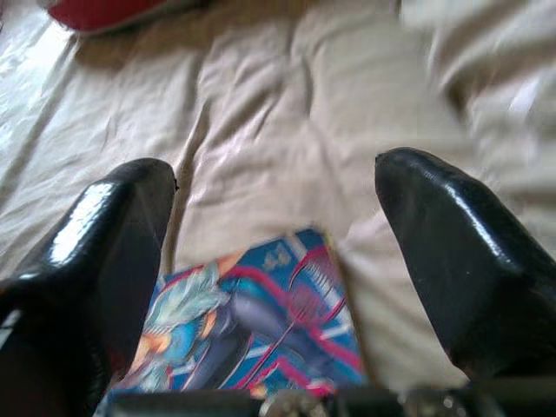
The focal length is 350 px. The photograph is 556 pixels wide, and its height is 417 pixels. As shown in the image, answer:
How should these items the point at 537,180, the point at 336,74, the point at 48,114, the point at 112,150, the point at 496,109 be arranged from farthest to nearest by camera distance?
the point at 48,114
the point at 112,150
the point at 336,74
the point at 496,109
the point at 537,180

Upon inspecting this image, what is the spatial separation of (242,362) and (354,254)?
0.342ft

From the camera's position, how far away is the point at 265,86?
40.9 cm

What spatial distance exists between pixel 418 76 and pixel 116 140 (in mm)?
369

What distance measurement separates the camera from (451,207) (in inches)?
2.65

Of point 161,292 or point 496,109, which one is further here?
point 161,292

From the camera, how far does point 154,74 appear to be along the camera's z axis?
1.722 ft

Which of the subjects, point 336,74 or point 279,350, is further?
point 336,74

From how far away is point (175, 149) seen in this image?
0.400m

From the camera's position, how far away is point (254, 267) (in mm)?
262

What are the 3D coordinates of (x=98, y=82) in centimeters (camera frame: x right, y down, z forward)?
(-29.2, -20.3, 57.6)

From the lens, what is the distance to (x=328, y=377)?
8.01 inches

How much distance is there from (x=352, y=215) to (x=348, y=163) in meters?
0.052

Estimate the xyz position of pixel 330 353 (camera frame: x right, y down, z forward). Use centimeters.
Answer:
(3.4, 9.0, 21.1)

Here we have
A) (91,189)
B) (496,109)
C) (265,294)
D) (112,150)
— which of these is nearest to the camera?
(91,189)

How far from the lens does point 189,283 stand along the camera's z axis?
0.279m

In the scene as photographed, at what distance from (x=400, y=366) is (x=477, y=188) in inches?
6.53

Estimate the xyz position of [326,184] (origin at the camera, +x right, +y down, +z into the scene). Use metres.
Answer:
(0.043, -0.017, 0.291)

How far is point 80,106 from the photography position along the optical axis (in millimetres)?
551

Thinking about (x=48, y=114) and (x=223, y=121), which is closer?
(x=223, y=121)

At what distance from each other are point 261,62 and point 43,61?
1.819 ft

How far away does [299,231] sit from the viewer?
0.261 metres

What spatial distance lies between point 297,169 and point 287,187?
0.066ft
